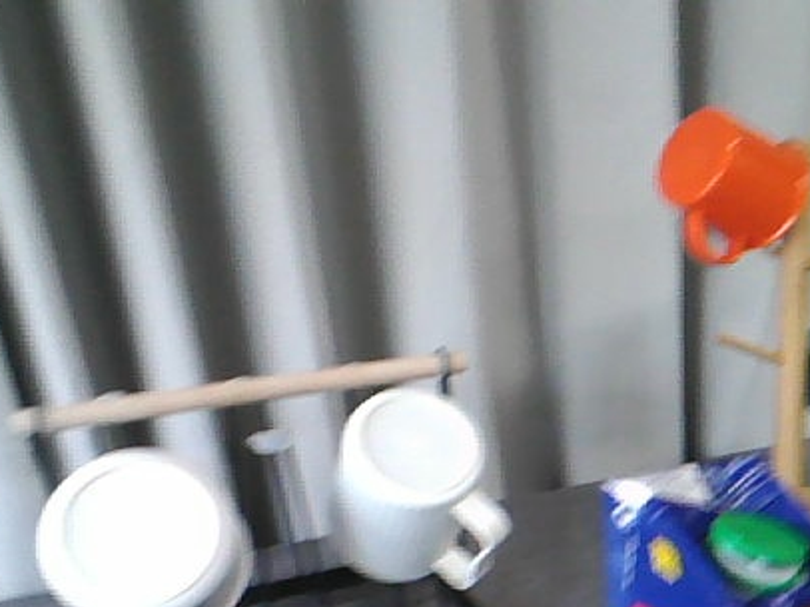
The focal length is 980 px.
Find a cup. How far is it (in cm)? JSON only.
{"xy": [741, 184], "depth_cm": 58.7}
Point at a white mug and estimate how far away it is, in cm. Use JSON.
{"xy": [409, 468], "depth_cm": 51.2}
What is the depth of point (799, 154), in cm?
61.5
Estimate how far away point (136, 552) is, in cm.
45.4
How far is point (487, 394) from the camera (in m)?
0.762
